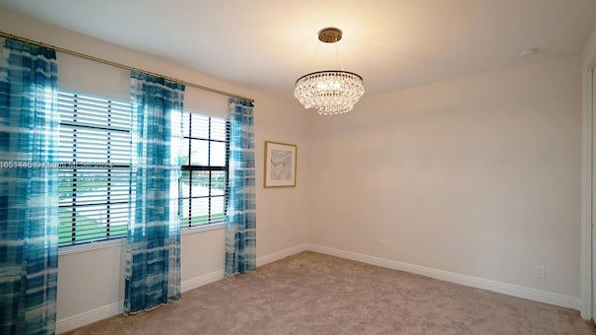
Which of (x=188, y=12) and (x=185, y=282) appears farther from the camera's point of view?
(x=185, y=282)

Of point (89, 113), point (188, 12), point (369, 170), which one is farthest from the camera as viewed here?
point (369, 170)

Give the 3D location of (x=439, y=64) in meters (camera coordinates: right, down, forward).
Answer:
(1.60, -1.16, 3.16)

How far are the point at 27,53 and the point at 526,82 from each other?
4.84m

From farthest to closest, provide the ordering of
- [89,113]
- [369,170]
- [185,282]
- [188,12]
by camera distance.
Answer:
[369,170] > [185,282] > [89,113] > [188,12]

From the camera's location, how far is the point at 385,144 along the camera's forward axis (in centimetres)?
430

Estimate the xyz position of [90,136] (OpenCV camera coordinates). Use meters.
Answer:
(-1.93, -0.29, 2.66)

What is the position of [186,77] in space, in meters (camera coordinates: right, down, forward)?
(-1.33, -1.08, 3.39)

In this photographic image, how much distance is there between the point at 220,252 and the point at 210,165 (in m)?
1.16

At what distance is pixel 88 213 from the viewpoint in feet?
8.75

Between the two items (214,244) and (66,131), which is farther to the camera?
(214,244)

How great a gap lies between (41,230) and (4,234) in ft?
0.68

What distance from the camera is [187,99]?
3.41 metres

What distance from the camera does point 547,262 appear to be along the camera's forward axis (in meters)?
3.05

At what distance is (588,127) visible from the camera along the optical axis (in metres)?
2.72

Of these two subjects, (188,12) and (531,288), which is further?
(531,288)

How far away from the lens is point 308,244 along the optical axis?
16.9 ft

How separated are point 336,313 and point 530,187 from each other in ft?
8.45

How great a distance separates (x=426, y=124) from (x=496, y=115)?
81 cm

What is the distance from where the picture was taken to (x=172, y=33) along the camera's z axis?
2524 mm

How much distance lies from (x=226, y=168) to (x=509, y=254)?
11.9 ft

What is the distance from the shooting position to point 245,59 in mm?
3079

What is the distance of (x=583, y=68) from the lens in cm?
278
